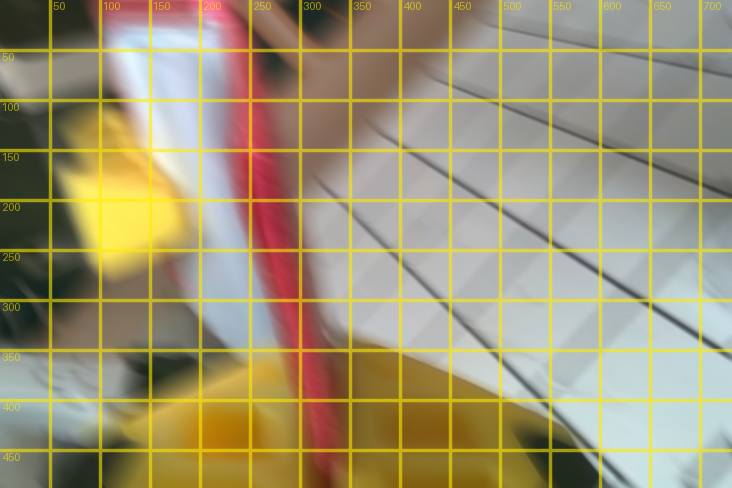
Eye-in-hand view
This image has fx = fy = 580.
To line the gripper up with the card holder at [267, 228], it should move 0.006 m to the left and 0.039 m up.
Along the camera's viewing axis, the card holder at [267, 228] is 0.060 m out.
